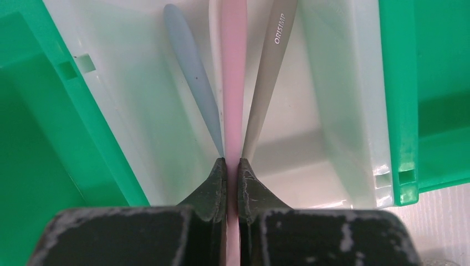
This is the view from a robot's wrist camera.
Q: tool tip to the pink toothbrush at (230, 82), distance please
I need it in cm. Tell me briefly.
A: Approximately 5 centimetres.
